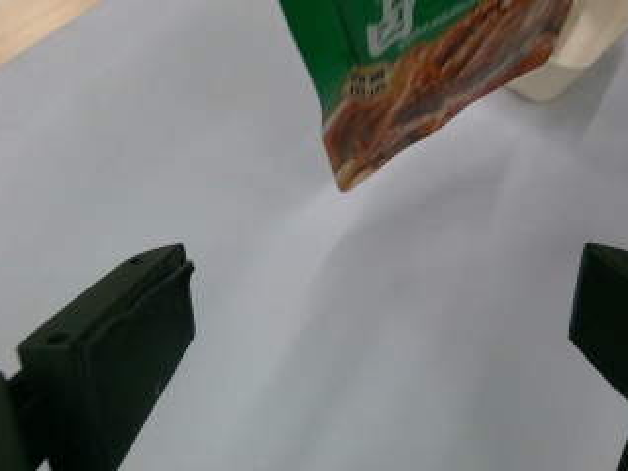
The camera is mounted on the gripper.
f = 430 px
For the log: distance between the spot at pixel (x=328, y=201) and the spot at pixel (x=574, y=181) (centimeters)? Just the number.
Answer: 19.3
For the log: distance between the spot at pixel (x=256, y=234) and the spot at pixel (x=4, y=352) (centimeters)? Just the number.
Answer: 15.8
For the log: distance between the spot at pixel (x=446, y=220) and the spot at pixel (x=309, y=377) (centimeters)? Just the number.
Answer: 14.4
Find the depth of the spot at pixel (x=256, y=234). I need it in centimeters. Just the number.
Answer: 28.8
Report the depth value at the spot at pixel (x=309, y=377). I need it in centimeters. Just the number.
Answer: 25.4
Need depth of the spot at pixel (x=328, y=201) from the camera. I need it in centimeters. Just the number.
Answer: 30.0
